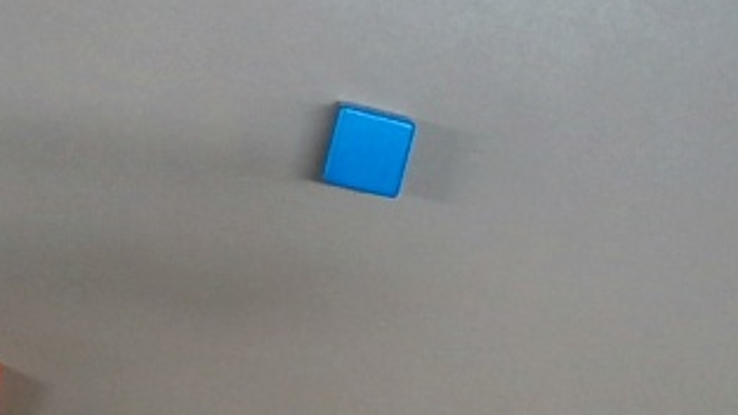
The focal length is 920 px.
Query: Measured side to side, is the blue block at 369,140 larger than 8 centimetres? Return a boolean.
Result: false
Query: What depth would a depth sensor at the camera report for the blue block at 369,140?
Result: About 57.8 centimetres from the camera.
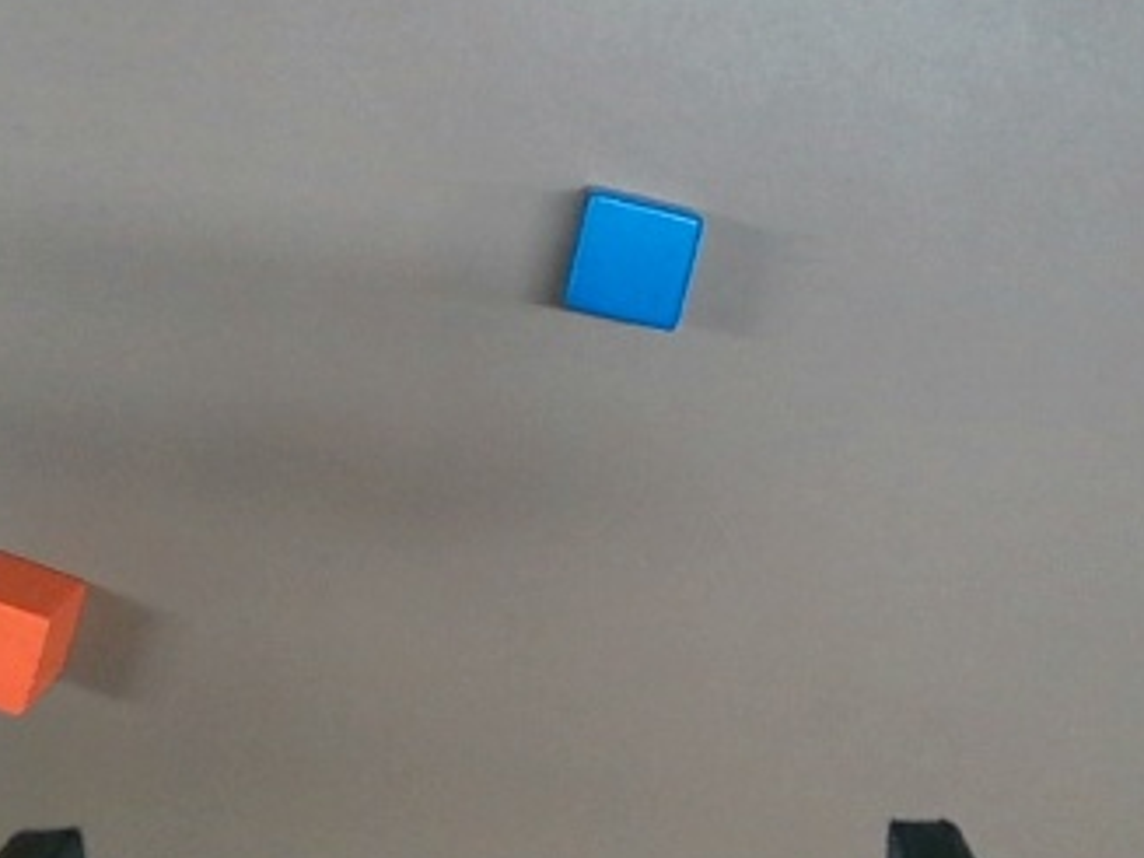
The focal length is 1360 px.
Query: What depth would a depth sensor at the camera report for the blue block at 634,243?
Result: About 57.0 centimetres from the camera.
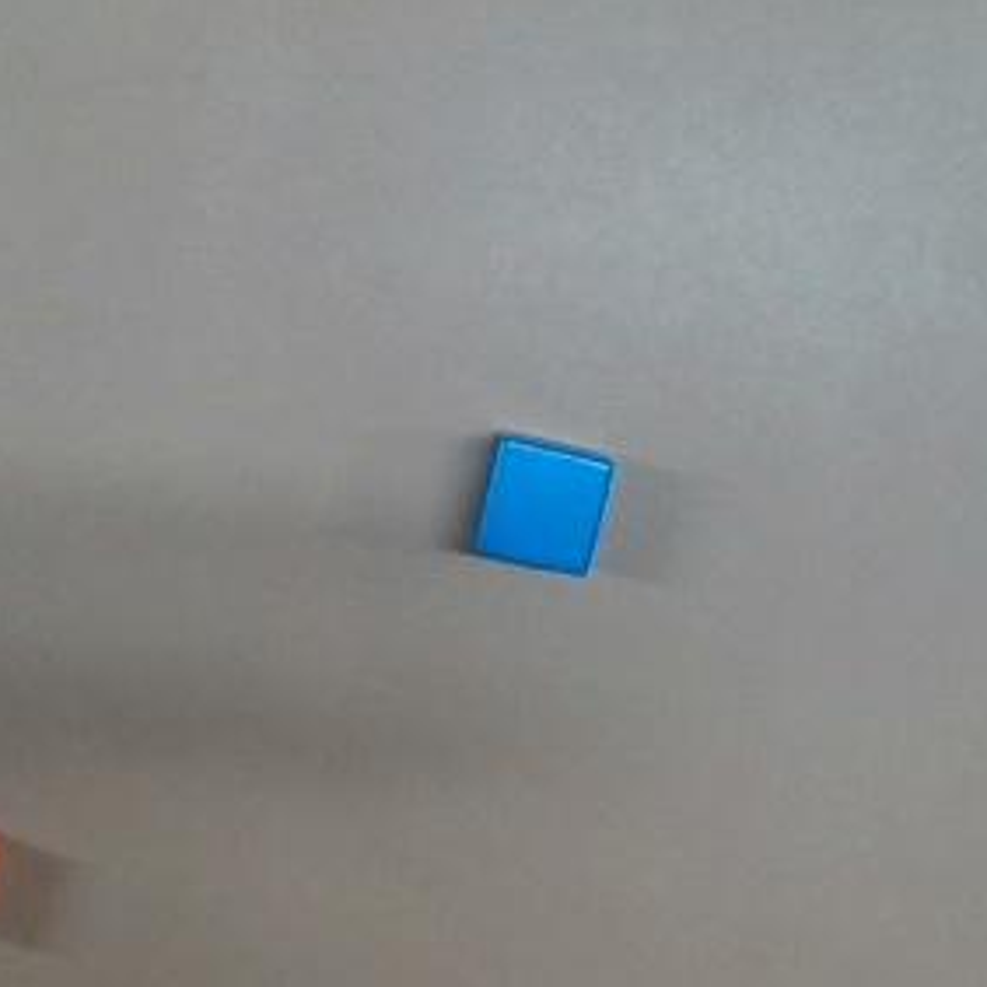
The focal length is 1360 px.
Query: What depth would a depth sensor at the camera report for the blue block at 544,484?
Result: About 56.6 centimetres from the camera.
